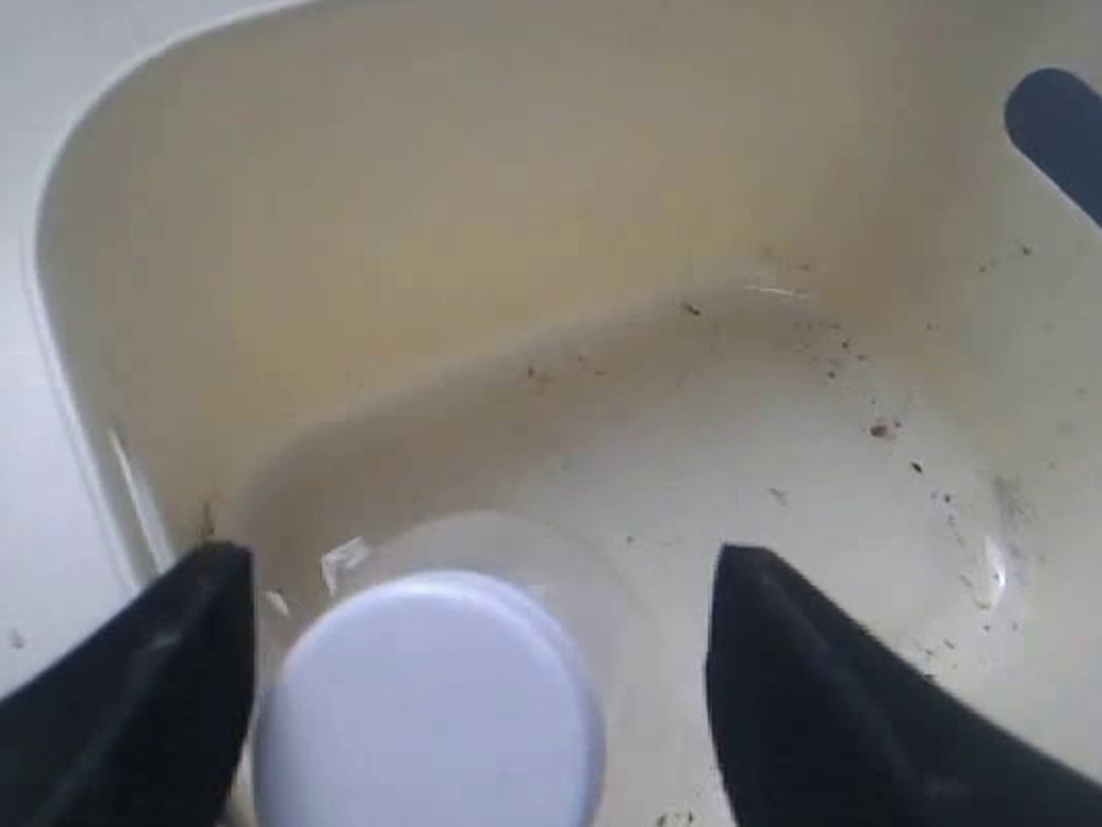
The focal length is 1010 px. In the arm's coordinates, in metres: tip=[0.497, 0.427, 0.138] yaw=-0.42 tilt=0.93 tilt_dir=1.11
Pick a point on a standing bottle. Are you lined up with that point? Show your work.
Standing bottle: pixel (432, 739)
Going straight down, the gripper lands at: (487, 614)
Gap right in the picture ≈ -0.007 m
Gap up in the picture ≈ -0.016 m
Picture right, in the arm's axes = (cos(yaw), sin(yaw)) = (cos(-0.42), sin(-0.42)) = (0.913, -0.408)
Picture up, in the arm's axes = (-sin(yaw), cos(yaw)) = (0.408, 0.913)
Move = gap right · picture right + gap up · picture up = -0.007 · (0.913, -0.408) + (-0.016) · (0.408, 0.913) = (-0.013, -0.012) m
Target = tip + move = (0.497, 0.427) + (-0.013, -0.012) = (0.484, 0.415) m
Length of the move = √((-0.013)² + (-0.012)²) = 0.018 m
Lined up (within 0.02 m)? 0.018 < 0.02, so yes
